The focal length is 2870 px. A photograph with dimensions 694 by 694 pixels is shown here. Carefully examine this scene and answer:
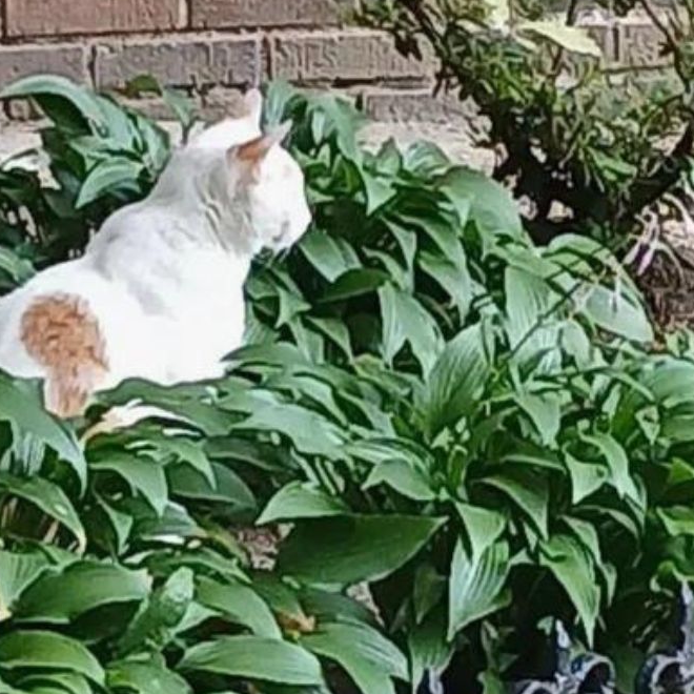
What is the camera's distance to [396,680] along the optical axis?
363 centimetres

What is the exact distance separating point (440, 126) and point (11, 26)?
1.13 m

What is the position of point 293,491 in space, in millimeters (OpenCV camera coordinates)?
(-68, 186, 3683)

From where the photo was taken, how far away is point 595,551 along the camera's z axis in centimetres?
368

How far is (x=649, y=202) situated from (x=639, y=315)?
740mm

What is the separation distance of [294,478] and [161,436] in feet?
0.61

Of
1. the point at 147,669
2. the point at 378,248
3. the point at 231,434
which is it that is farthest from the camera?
the point at 378,248

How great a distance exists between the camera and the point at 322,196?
16.4 ft

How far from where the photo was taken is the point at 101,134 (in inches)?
209

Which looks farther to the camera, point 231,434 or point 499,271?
point 499,271

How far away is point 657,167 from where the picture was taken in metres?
5.48

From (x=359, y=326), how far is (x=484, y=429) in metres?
0.92

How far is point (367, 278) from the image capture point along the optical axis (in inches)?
186

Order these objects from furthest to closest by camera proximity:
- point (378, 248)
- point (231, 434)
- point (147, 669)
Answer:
point (378, 248), point (231, 434), point (147, 669)

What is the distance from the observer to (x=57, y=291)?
4.18m

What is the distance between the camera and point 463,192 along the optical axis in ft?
16.6

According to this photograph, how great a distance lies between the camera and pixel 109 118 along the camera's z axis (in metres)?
5.34

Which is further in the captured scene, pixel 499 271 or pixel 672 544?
pixel 499 271

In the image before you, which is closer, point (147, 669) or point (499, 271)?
point (147, 669)

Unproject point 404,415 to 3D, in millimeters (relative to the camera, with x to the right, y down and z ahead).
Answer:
(80, 97, 4025)

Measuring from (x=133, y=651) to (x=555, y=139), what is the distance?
2.38 meters

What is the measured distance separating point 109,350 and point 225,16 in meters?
3.29

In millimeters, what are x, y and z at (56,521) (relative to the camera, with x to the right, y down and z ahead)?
(-359, 215, 3536)
